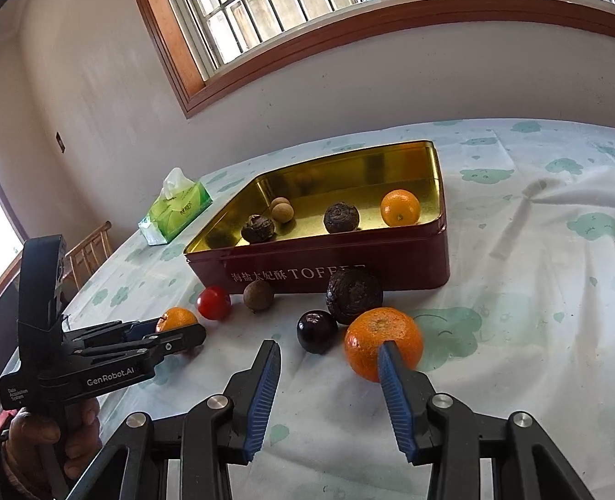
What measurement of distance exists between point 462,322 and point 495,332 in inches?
0.88

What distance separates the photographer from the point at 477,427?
0.055 m

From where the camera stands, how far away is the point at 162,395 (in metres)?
0.187

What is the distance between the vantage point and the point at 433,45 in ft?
1.502

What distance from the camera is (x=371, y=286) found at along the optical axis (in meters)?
0.172

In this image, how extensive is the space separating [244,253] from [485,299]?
0.587 ft

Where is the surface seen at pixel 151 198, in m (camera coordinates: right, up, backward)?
(-0.877, 0.306, -1.402)

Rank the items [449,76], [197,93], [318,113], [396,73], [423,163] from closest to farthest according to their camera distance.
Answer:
[423,163] < [449,76] < [396,73] < [318,113] < [197,93]

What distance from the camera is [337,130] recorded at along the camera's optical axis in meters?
0.717

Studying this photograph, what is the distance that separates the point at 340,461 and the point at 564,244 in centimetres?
22.1

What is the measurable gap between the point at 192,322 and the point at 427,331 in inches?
7.03

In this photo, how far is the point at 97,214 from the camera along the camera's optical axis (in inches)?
82.51

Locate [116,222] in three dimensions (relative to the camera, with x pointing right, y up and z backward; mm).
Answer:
(-1565, 260, -1923)

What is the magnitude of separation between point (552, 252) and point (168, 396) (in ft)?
1.052

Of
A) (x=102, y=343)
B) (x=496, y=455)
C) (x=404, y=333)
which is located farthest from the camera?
(x=102, y=343)

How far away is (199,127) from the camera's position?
929 millimetres

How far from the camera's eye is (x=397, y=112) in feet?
1.995

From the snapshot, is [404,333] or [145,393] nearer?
[404,333]

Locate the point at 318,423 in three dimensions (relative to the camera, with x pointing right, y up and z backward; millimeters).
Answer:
(4, -93, -132)

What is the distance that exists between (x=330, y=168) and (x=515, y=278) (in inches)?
9.90

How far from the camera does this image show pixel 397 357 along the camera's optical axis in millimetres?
99

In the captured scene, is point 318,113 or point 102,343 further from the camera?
point 318,113

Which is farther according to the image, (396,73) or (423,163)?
(396,73)
